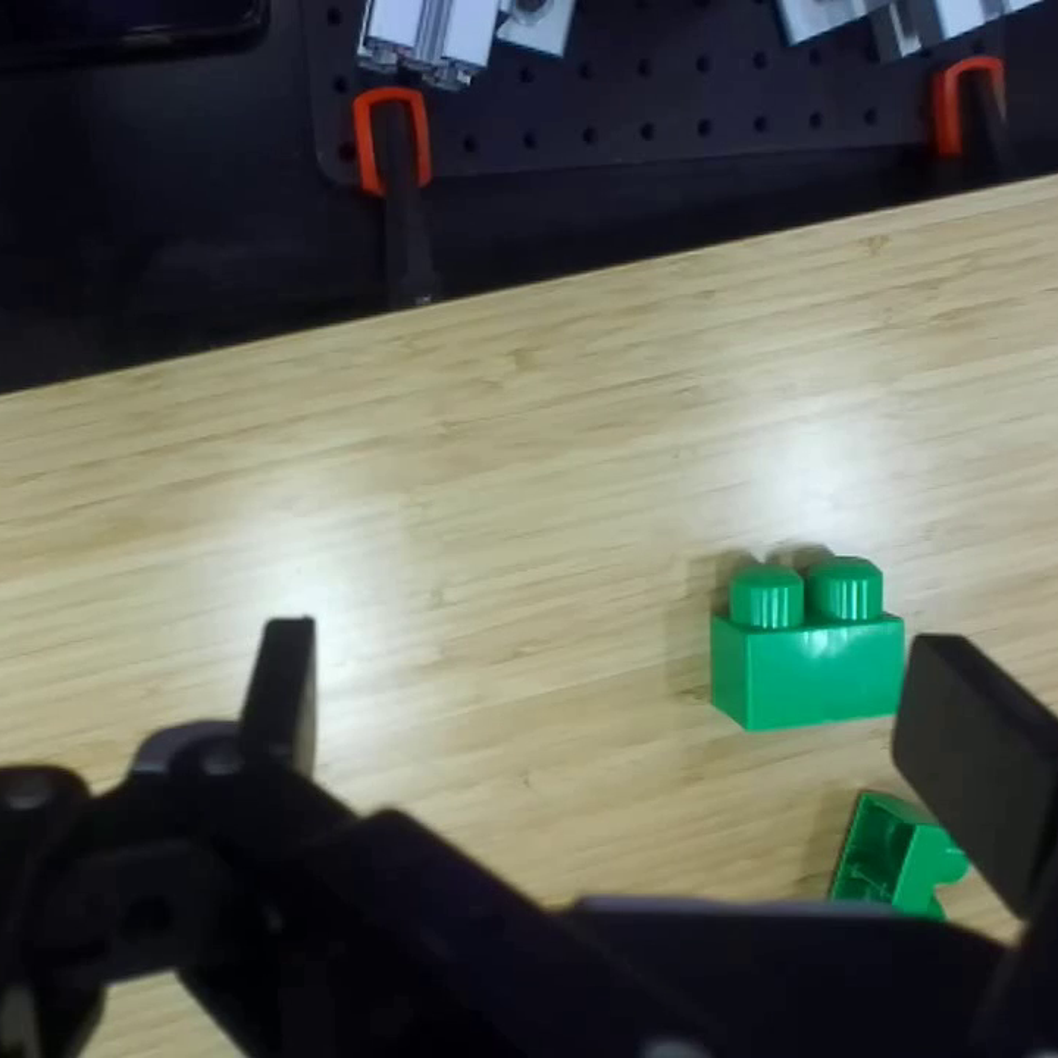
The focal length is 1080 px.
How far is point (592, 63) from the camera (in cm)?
109.3
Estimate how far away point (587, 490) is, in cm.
41.3
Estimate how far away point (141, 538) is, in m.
0.39
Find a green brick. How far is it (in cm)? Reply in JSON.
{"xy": [810, 637], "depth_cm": 40.3}
